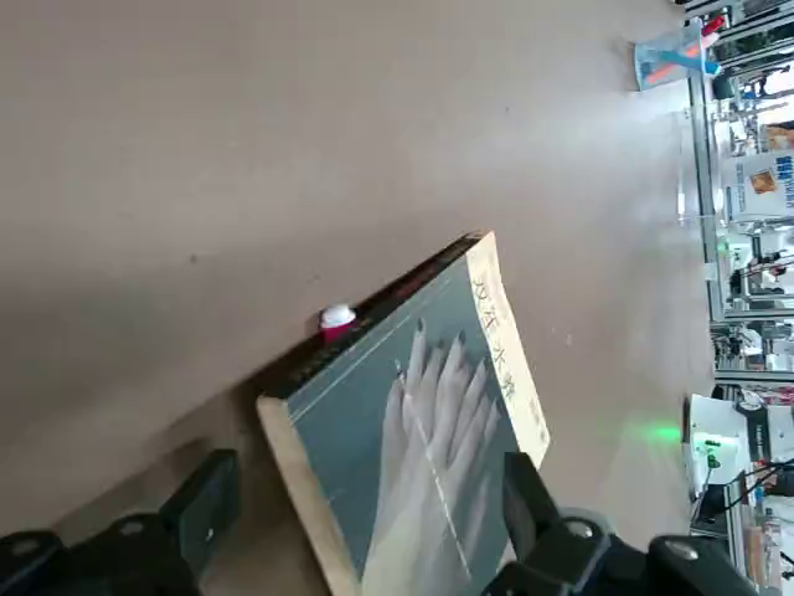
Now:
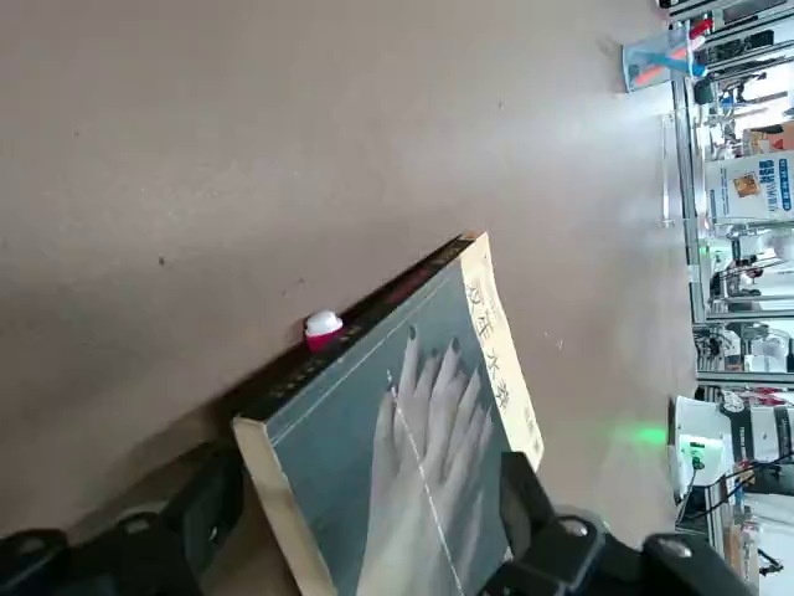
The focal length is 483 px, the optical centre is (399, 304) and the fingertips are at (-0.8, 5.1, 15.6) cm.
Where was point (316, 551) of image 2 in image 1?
[332, 520]
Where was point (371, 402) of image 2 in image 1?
[381, 388]
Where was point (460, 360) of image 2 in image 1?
[467, 352]
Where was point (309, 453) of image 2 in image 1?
[325, 431]
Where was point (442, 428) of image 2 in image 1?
[448, 415]
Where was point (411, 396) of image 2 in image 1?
[418, 383]
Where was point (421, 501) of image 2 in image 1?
[427, 481]
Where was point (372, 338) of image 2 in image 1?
[383, 328]
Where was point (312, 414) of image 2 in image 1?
[326, 396]
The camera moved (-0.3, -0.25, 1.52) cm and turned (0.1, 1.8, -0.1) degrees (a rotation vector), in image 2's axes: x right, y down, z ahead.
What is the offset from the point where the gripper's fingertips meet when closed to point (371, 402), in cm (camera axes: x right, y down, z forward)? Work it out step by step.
Same point in image 1: (381, 388)
Lens distortion: small, but the shift is too small to rely on once the turn is undone
Depth ~ 17.7 cm
Right of the camera = (x - centre x) * depth / focal length = (371 - 399) * 17.7 / 483 = -1.0 cm
Down from the camera = (y - centre y) * depth / focal length = (402 - 304) * 17.7 / 483 = 3.6 cm
From the fingertips = (right, down, depth) - fingertips = (-1.0, 3.6, 17.7) - (-0.8, 5.1, 15.6) = (-0.2, -1.5, 2.1) cm
If I closed now, would that point be between the fingertips? no
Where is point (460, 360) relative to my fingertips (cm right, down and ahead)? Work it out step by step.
Same point in image 1: (467, 352)
Lens distortion: small
Corrected for the turn = (467, 352) rotated by (-0.1, -1.8, 0.1) degrees = (452, 353)
Disparity in x = 452 - 460 = -8 px, too small to triangulate
Depth ~ 25.1 cm
Right of the camera = (x - centre x) * depth / focal length = (460 - 399) * 25.1 / 483 = 3.2 cm
Down from the camera = (y - centre y) * depth / focal length = (360 - 304) * 25.1 / 483 = 2.9 cm
From the fingertips = (right, down, depth) - fingertips = (3.2, 2.9, 25.1) - (-0.8, 5.1, 15.6) = (4.0, -2.2, 9.5) cm
If I closed now, would that point be between the fingertips? no
